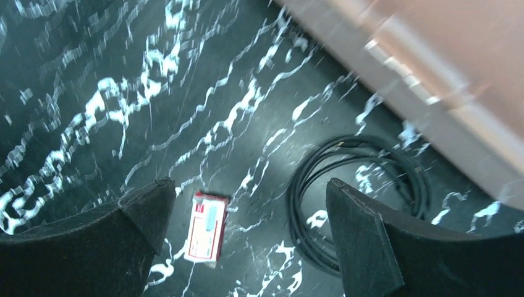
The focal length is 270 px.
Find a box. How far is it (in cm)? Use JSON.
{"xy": [207, 234], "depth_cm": 28.5}
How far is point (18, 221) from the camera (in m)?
0.310
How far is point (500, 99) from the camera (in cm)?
17.0
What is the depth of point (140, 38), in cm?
31.1
